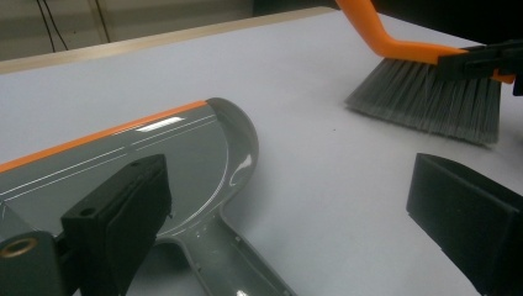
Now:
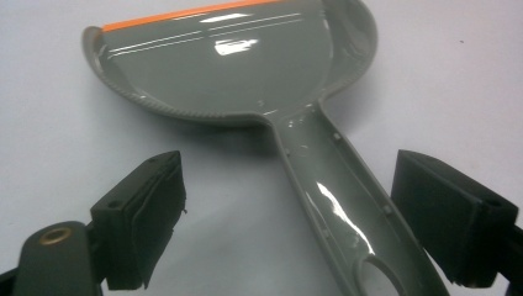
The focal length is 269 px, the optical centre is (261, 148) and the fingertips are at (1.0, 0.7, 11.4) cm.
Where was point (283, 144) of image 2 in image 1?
[193, 260]
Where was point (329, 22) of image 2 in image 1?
[222, 125]
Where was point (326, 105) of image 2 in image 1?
[225, 212]
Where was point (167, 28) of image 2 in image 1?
[77, 154]
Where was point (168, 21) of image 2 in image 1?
[78, 147]
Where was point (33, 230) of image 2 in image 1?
out of view
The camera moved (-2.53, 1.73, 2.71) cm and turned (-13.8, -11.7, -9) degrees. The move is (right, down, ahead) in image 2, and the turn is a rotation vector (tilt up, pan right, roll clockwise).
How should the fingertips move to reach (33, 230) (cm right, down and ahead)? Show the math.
In image 1: out of view, so can't triangulate
Estimated depth ~ 12.3 cm
Right of the camera ~ -10.6 cm
Down from the camera ~ 3.8 cm
From the fingertips = (right, down, depth) - fingertips = (-10.6, 3.8, 12.3) - (1.0, 0.7, 11.4) = (-11.6, 3.1, 0.9) cm
Would closing now pinch that exact spot? no
